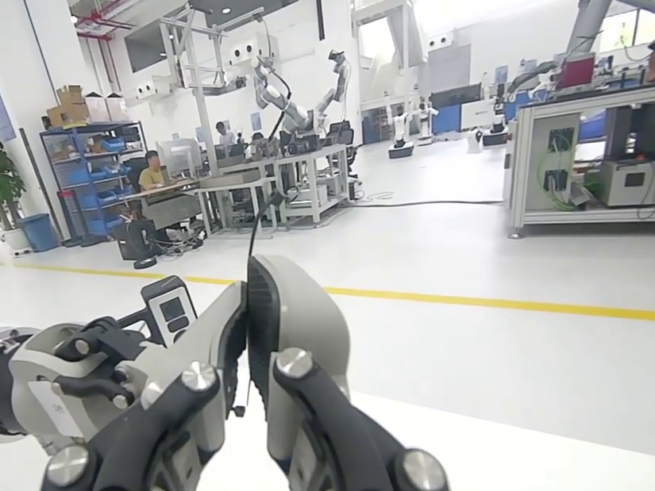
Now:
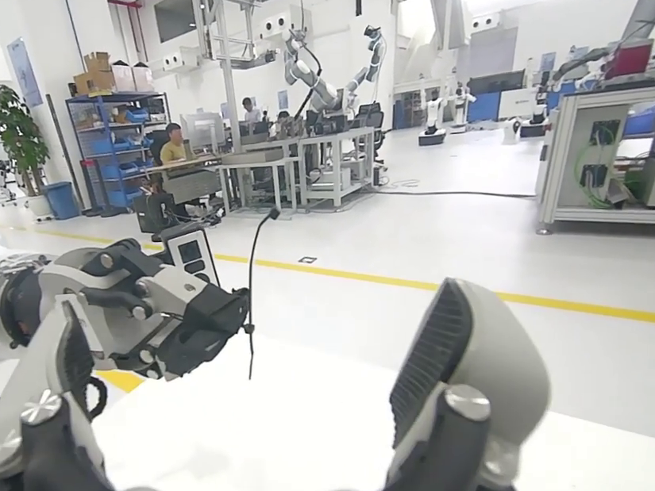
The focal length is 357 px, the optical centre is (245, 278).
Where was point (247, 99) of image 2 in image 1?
[220, 123]
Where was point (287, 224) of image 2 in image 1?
[268, 242]
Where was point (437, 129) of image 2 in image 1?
[405, 142]
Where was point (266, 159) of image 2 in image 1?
[243, 181]
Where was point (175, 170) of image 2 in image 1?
[154, 196]
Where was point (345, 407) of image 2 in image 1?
hidden
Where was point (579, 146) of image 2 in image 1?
[539, 153]
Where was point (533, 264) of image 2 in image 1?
[508, 268]
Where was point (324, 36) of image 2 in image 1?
[291, 60]
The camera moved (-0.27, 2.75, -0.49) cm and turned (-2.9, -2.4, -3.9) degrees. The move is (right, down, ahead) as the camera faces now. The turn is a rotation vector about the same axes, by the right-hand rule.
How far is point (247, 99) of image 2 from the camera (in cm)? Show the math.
Match in image 1: (220, 123)
Lens distortion: small
Without the rotation = (220, 123) rotated by (2.9, 2.4, 3.9) degrees = (246, 100)
Parallax in x = 246 - 247 = -1 px, too small to triangulate
Depth by eye ≈ 444.8 cm
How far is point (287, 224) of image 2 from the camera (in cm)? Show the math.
Match in image 1: (268, 242)
Lens distortion: small
Without the rotation = (268, 242) rotated by (2.9, 2.4, 3.9) degrees = (286, 226)
Parallax in y = 226 - 224 = 2 px, too small to triangulate
Depth by eye ≈ 365.2 cm
